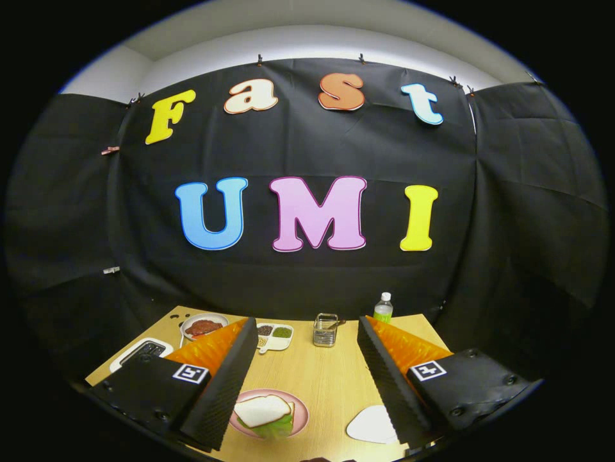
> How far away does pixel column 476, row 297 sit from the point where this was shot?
The depth is 71.6 centimetres.
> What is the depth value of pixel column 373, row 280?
Roughly 80.7 centimetres.
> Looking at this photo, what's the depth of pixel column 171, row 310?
Depth: 87.1 centimetres.
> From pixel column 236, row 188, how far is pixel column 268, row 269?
It comes to 37.8 centimetres.
